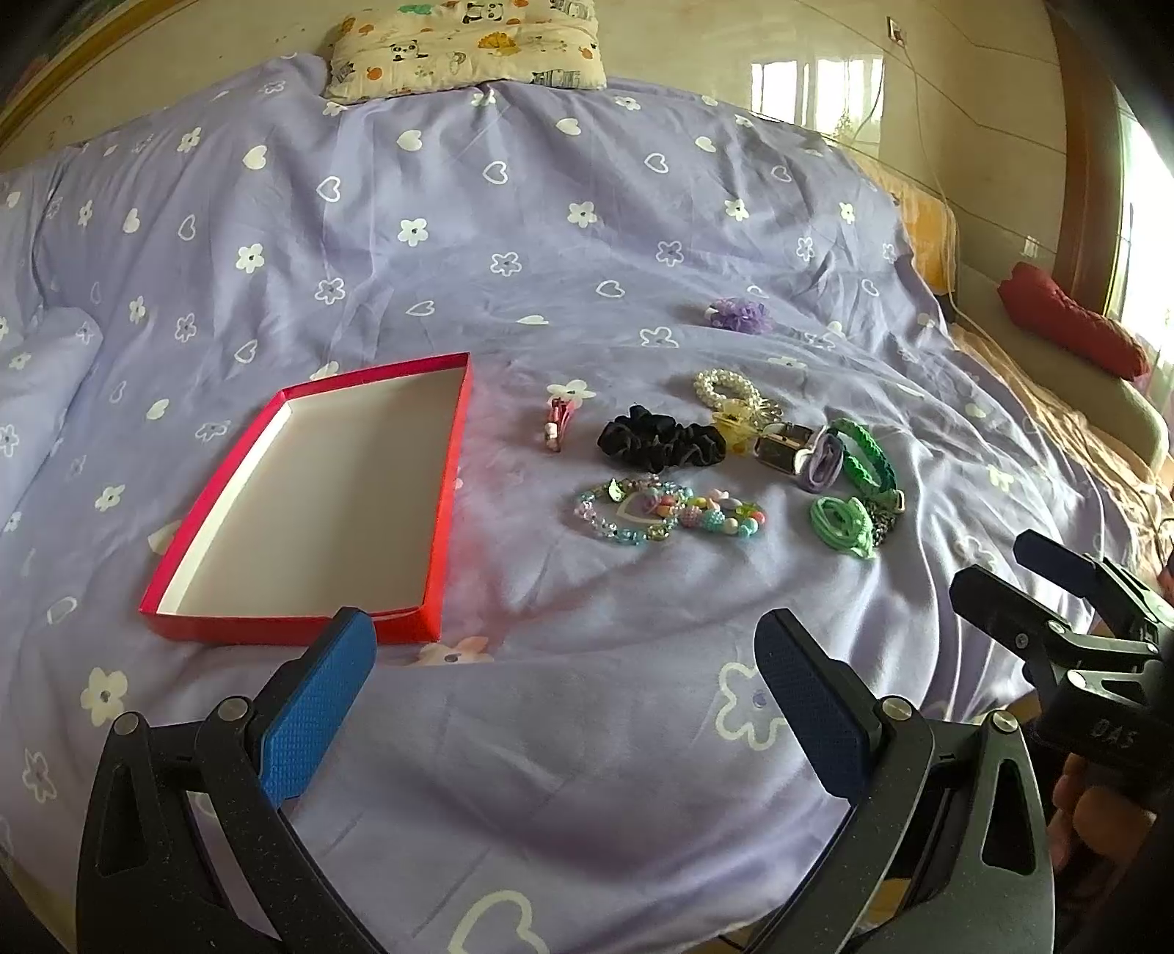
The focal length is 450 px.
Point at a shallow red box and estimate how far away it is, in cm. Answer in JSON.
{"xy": [328, 508], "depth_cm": 29.0}
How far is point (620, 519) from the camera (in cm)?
27.1
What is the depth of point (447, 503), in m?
0.26
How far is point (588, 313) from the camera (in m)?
0.51
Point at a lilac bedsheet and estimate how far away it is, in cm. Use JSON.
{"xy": [605, 787], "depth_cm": 13.4}
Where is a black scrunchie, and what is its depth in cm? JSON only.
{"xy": [650, 442], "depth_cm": 30.7}
